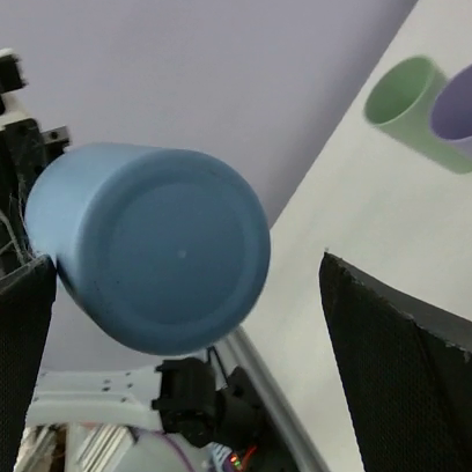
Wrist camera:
Assuming grippers parked at each side edge of the image and the closer one picks things up, will the right gripper pick up the blue cup?
No
If this photo were flipped top-to-bottom, on which side of centre would the blue cup be: right or left?
Left
